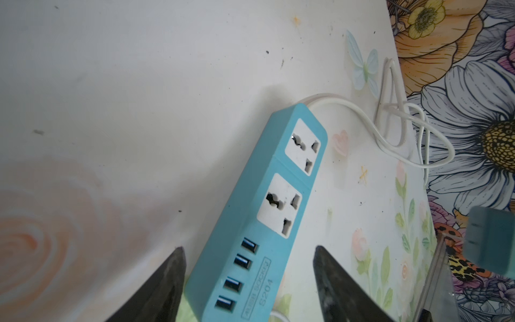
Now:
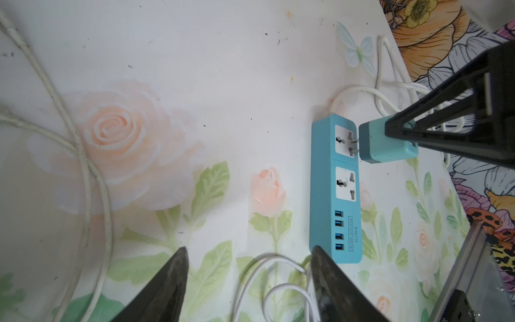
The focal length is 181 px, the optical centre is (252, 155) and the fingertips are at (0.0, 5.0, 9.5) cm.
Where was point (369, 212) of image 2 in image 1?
[364, 262]
